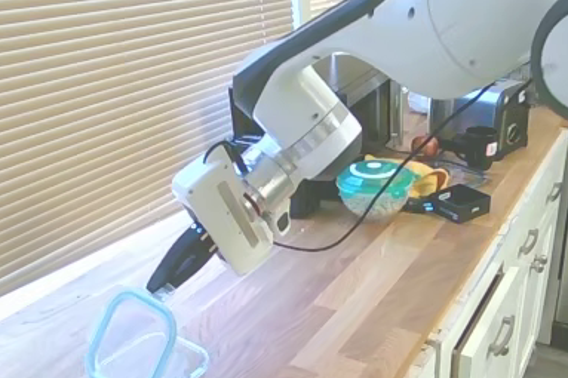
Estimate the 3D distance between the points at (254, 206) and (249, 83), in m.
0.166
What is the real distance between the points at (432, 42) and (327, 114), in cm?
21.0
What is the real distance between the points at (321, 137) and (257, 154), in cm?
11.2
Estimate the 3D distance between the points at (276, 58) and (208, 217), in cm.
21.2
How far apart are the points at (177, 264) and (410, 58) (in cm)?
38.4
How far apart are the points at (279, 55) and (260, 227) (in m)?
0.254
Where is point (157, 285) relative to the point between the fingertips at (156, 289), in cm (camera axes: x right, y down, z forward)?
0.4, -0.6, -1.0
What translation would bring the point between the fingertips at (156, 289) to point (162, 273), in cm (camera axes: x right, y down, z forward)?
0.9, -2.1, -0.4
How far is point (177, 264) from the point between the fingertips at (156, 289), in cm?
4.3
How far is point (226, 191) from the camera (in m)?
0.743
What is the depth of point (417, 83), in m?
0.559
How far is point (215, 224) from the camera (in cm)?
74.9
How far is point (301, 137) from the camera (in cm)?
70.1
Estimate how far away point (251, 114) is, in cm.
71.3
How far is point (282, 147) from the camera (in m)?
0.725
